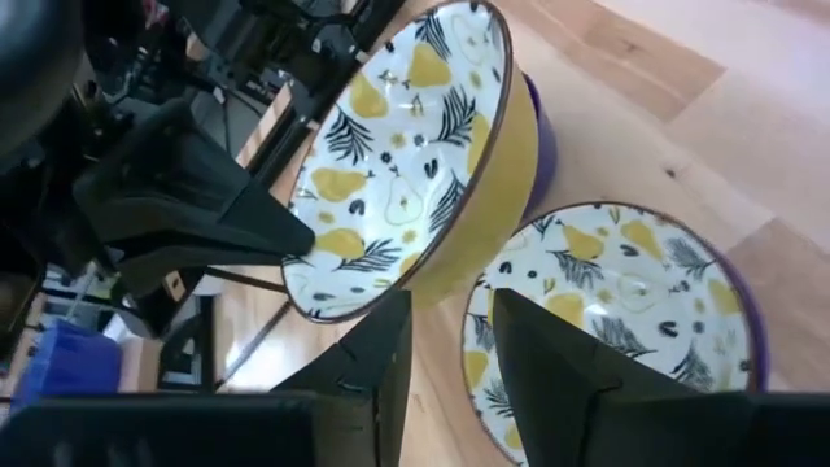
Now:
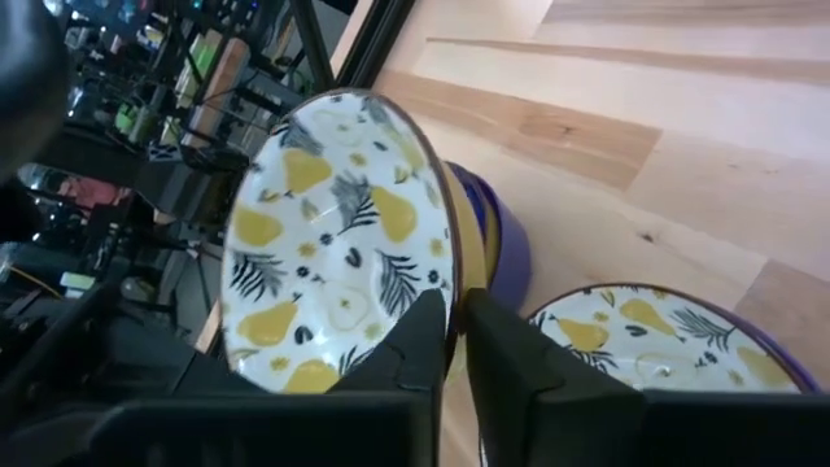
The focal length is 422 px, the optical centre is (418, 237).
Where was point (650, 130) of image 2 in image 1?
[713, 66]
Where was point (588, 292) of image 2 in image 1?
[598, 206]
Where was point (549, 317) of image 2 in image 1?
[556, 221]
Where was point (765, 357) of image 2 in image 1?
[729, 290]
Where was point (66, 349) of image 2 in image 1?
[139, 150]
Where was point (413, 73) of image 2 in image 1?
out of view
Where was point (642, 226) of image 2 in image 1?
[669, 161]
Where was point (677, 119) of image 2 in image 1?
[746, 61]
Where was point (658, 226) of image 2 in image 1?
[683, 164]
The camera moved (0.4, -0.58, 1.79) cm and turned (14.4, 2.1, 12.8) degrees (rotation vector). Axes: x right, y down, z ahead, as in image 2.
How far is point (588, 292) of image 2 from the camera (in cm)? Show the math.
In image 1: (598, 206)
Lens distortion: small
Corrected for the turn = (598, 206) rotated by (-14.4, -2.1, -12.8) degrees = (581, 274)
Disparity in y = 274 - 292 = -18 px
Pixels from centre = 274 - 237 = 37 px
Depth = (focal length * move down - pixels from centre * move ahead) / disparity = (422 * (-0.58) - 37 * 1.79) / (-18) = (-244.76 - 66.23) / (-18) = -310.99 / (-18) = 17.3 cm
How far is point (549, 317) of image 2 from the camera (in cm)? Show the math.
In image 1: (556, 221)
Lens distortion: small
Corrected for the turn = (556, 221) rotated by (-14.4, -2.1, -12.8) degrees = (546, 298)
Disparity in y = 298 - 317 = -19 px
Pixels from centre = 298 - 237 = 61 px
Depth = (focal length * move down - pixels from centre * move ahead) / disparity = (422 * (-0.58) - 61 * 1.79) / (-19) = (-244.76 - 109.19) / (-19) = -353.95 / (-19) = 18.6 cm
